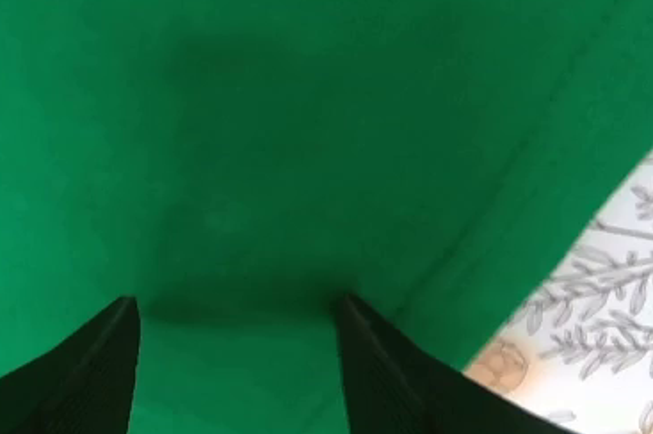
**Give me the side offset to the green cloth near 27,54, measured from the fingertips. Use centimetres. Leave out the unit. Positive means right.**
-4.1

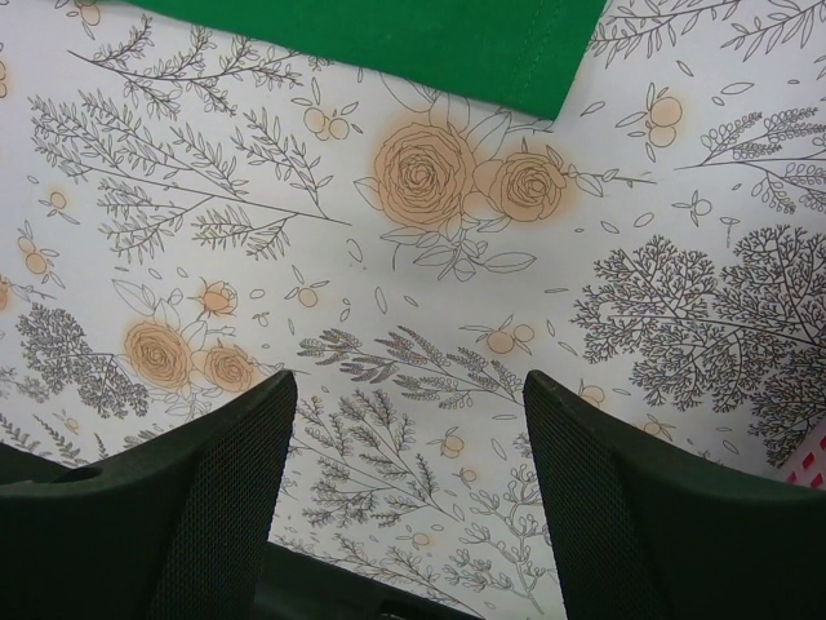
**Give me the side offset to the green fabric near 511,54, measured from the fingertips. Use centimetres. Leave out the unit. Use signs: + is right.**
3.5

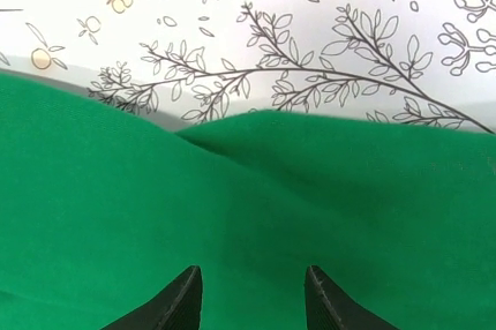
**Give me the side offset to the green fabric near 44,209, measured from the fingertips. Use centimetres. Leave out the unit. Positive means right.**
-8.8

